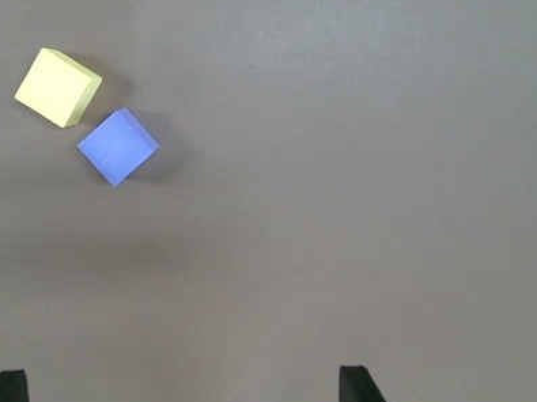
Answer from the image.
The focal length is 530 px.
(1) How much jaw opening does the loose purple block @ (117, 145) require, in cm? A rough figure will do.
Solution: About 7 cm, judging by the image.
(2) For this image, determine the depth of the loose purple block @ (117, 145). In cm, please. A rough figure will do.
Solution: 57 cm from the camera.
